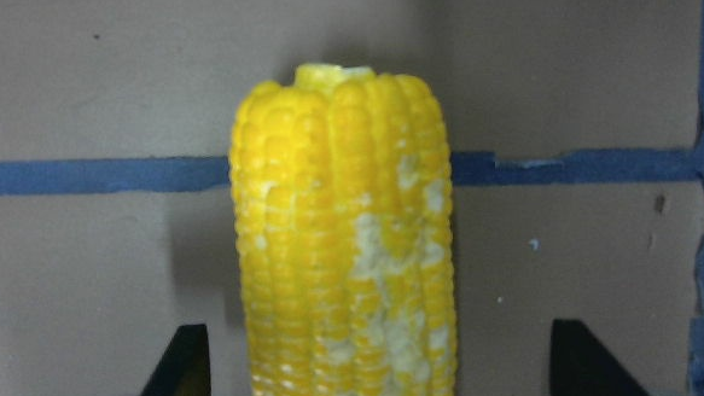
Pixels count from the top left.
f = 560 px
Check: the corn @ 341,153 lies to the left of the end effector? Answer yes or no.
Yes

